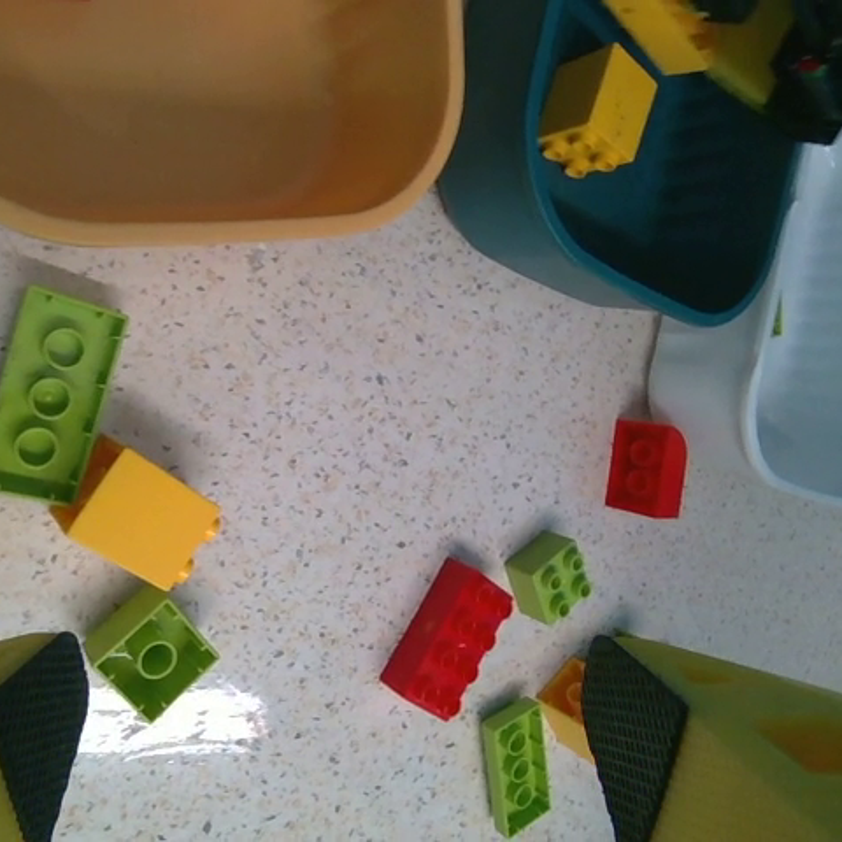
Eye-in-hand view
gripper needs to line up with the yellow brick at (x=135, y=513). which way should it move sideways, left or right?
Left.
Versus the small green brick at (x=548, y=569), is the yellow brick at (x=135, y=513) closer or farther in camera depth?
Closer.
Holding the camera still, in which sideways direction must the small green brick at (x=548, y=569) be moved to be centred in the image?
Left.
